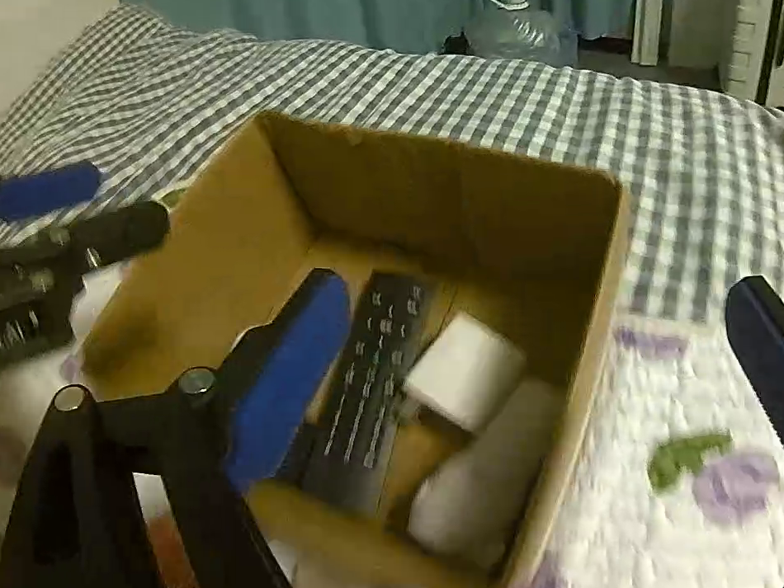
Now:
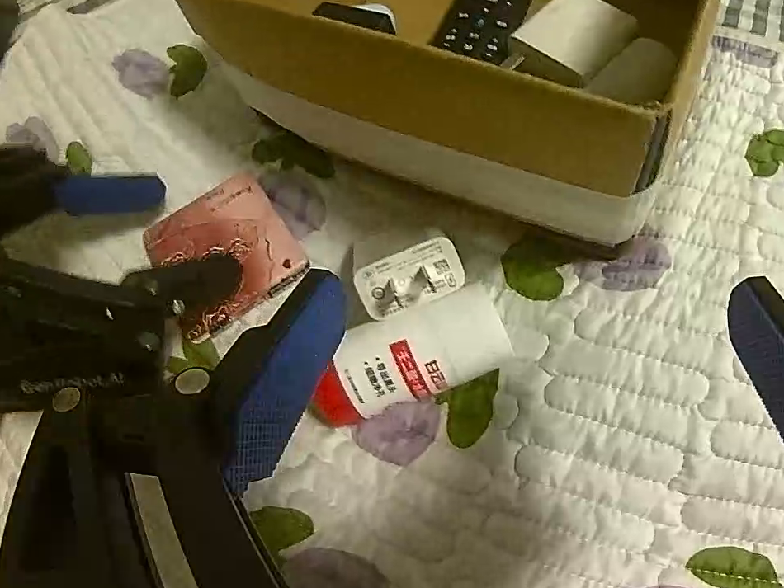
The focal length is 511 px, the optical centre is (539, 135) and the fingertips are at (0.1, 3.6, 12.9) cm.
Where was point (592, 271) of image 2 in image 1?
out of view
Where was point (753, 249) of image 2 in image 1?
[647, 570]
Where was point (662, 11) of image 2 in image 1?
[553, 333]
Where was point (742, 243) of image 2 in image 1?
[636, 566]
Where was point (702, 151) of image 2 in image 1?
[601, 472]
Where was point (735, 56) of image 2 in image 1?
[640, 353]
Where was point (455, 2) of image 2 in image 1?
[352, 331]
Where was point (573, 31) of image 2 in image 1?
[462, 381]
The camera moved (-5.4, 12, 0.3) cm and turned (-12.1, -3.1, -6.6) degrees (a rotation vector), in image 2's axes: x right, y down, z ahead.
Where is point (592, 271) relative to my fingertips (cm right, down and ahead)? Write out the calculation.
Match in image 1: out of view, so can't triangulate
Depth ≈ 20.6 cm
Right of the camera ≈ 2.2 cm
Down from the camera ≈ 5.7 cm
Offset = (right, down, depth) - fingertips = (2.2, 5.7, 20.6) - (0.1, 3.6, 12.9) = (2.1, 2.1, 7.7) cm
Between the fingers? no
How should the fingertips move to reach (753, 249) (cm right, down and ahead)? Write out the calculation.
Match in image 1: (647, 570)
Lens distortion: too large to triangulate
Depth ≈ 20.5 cm
Right of the camera ≈ 9.3 cm
Down from the camera ≈ 5.0 cm
Offset = (right, down, depth) - fingertips = (9.3, 5.0, 20.5) - (0.1, 3.6, 12.9) = (9.2, 1.4, 7.6) cm
Between the fingers? no
